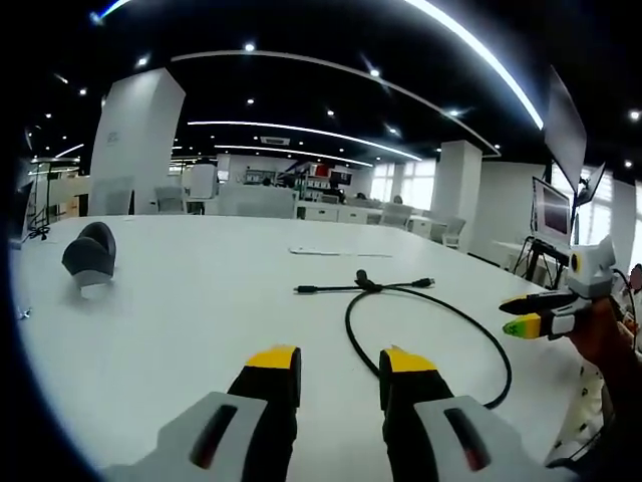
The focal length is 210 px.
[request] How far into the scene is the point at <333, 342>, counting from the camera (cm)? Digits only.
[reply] 21.7
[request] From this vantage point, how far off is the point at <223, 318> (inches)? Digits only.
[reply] 8.7
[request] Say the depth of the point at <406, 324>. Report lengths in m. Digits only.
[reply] 0.265
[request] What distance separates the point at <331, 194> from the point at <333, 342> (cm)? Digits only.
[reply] 506.1
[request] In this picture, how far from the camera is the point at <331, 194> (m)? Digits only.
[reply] 5.079
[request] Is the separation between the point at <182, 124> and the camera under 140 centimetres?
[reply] no
